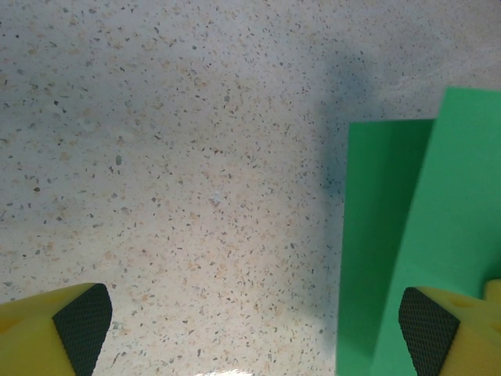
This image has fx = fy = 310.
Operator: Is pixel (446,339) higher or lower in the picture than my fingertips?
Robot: lower
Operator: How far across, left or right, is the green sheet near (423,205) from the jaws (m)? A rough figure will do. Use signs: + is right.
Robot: +0.09
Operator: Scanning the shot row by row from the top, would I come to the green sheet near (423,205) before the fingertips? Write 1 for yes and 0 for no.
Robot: 1
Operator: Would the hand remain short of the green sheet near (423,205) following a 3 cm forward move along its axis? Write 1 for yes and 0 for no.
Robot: 1
